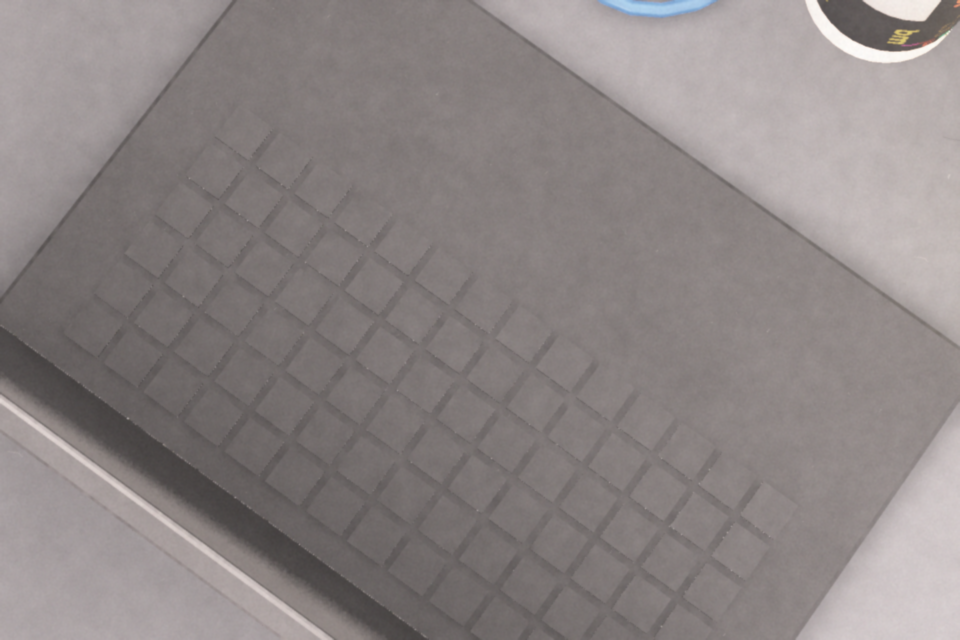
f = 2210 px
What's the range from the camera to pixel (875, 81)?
I'd estimate 0.879 m.
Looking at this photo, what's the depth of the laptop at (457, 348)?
That's 0.841 m.
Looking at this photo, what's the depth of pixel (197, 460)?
Maybe 0.832 m.
